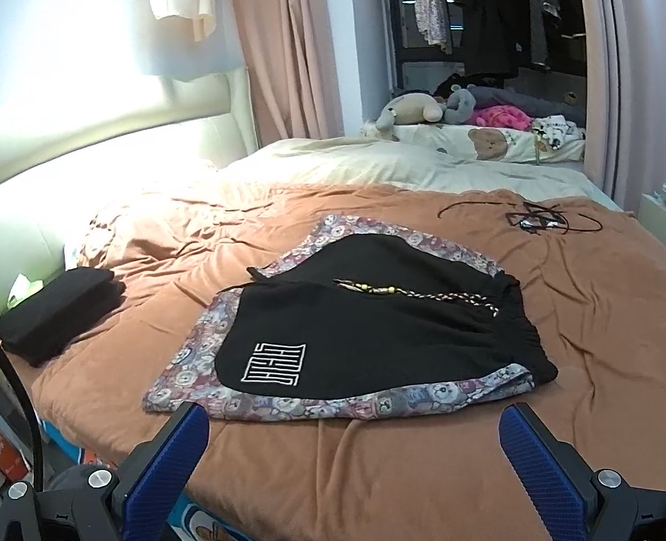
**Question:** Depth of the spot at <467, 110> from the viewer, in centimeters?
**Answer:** 160.2 cm.

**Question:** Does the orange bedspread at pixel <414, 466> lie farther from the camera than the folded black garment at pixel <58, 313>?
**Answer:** Nope.

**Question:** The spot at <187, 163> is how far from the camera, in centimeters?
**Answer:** 146.5 cm.

